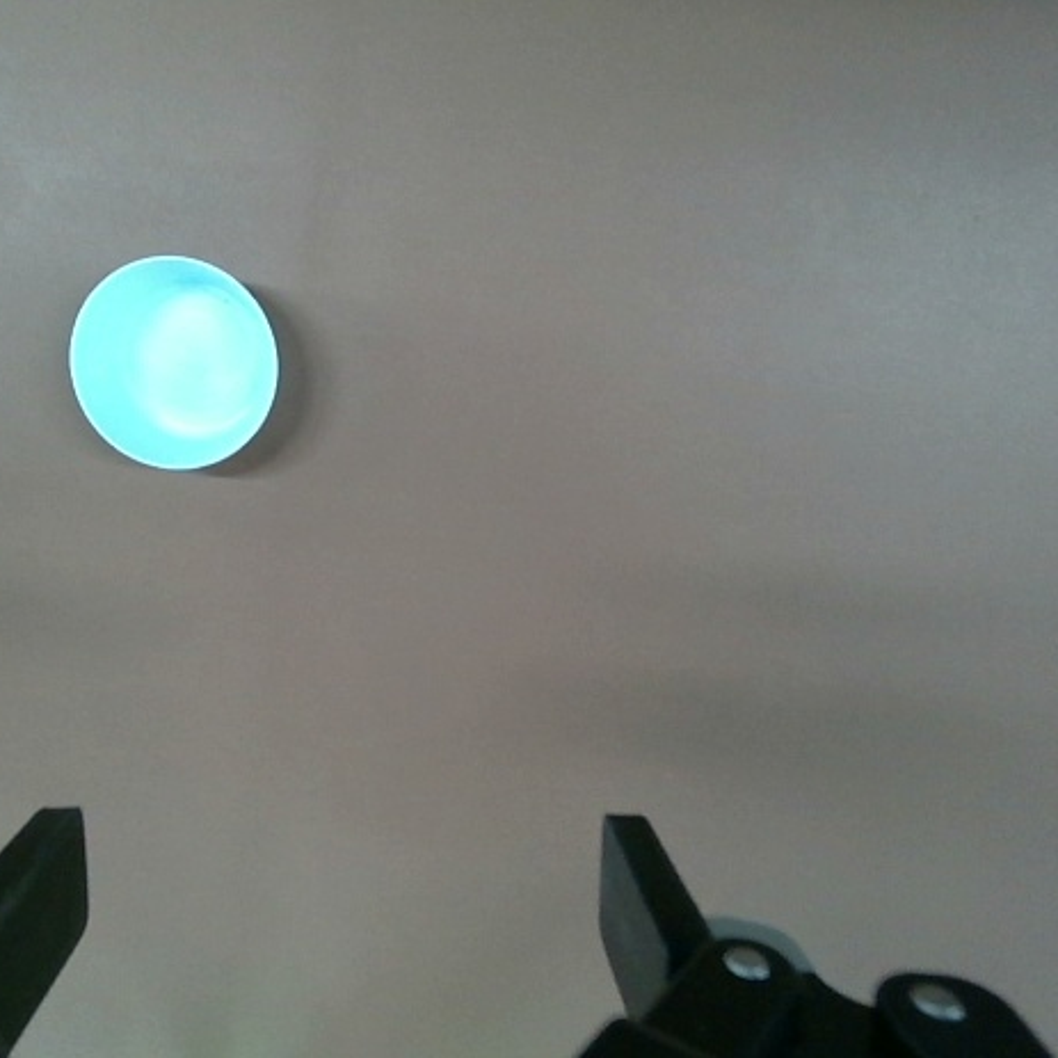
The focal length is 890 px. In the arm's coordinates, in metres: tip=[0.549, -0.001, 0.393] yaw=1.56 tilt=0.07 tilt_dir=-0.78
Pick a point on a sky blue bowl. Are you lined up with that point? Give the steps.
Sky blue bowl: pixel (172, 348)
Spot straight below the gripper: (418, 503)
Error right in the picture ≈ -0.148 m
Error up in the picture ≈ 0.095 m
Picture right, in the arm's axes = (cos(yaw), sin(yaw)) = (cos(1.56), sin(1.56)) = (0.011, 1.000)
Picture up, in the arm's axes = (-sin(yaw), cos(yaw)) = (-1.000, 0.011)
Move = error right × picture right + error up × picture up = -0.148 × (0.011, 1.000) + 0.095 × (-1.000, 0.011) = (-0.097, -0.147) m
Goal = tip + move = (0.549, -0.001) + (-0.097, -0.147) = (0.452, -0.148) m
Distance to move = √((-0.097)² + (-0.147)²) = 0.176 m
Lined up (within 0.02 m)? 0.176 ≥ 0.02, so no
